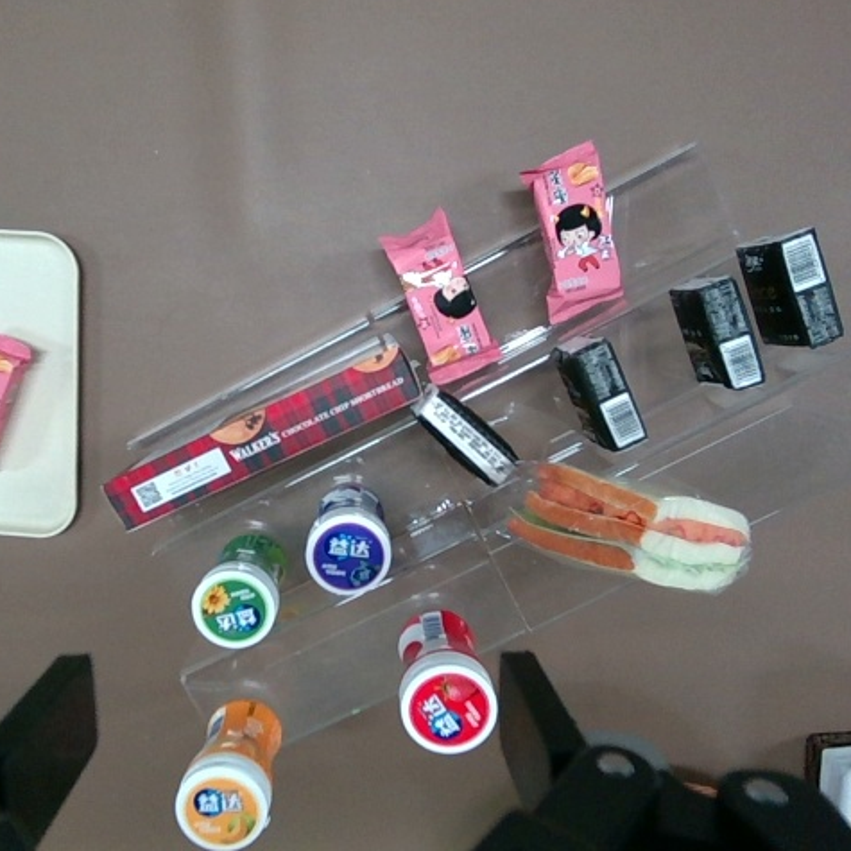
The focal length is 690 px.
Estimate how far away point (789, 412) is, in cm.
58.4
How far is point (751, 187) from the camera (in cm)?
56.1
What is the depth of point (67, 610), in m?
0.63
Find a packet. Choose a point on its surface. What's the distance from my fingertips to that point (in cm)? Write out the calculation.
Where the fingertips would meet: at (303, 659), depth ≈ 15.5 cm
Packet: at (567, 187), depth ≈ 50.2 cm
Forward = object depth - fingertip depth = 50.2 - 15.5 = 34.7 cm
Right of the fingertips ≈ 17.1 cm
Down from the fingertips ≈ -22.5 cm
Straight-line distance = √(forward² + right² + down²) = √(34.7² + 17.1² + (-22.5)²) = 44.8 cm
